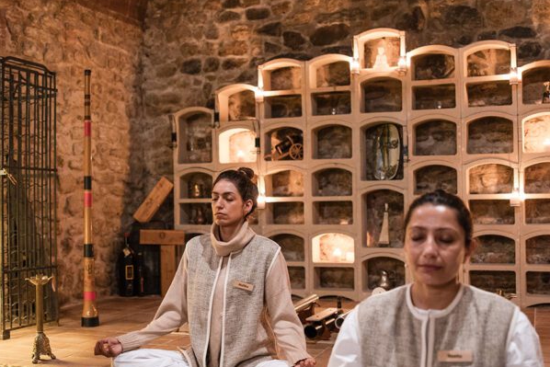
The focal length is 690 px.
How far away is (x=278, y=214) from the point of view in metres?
6.83

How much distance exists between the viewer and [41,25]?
19.3 feet

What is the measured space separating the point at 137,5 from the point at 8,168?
3.02 meters

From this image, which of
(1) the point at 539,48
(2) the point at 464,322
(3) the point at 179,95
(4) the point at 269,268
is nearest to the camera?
(2) the point at 464,322

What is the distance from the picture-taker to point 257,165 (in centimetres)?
653

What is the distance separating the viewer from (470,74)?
20.5ft

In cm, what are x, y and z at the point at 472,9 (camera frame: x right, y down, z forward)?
(175, -155, 628)

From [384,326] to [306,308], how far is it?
296cm

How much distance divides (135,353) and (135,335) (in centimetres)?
13

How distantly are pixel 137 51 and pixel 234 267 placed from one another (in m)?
4.87

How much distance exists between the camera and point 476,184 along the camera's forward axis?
20.5 ft

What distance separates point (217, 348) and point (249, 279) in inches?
13.8

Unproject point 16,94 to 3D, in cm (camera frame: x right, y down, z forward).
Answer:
(-220, -76, 578)

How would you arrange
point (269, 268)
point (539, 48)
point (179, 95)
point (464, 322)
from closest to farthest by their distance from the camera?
point (464, 322)
point (269, 268)
point (539, 48)
point (179, 95)

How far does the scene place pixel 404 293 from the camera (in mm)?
1618

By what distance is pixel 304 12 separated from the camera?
22.3ft

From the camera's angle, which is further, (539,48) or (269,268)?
(539,48)

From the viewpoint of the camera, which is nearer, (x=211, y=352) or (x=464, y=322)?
(x=464, y=322)

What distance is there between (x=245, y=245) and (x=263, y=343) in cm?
43

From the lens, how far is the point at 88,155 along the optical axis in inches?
198

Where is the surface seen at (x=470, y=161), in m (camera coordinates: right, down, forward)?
(1.65, -0.19, 5.96)

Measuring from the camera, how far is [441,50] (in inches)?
239
